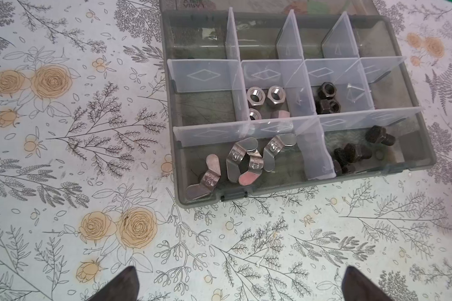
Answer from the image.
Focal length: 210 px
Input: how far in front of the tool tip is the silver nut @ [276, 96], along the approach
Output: 216mm
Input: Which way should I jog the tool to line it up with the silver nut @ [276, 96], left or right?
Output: Right
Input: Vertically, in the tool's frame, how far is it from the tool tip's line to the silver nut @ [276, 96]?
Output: Up: 30mm
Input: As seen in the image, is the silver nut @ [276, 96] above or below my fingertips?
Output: Above
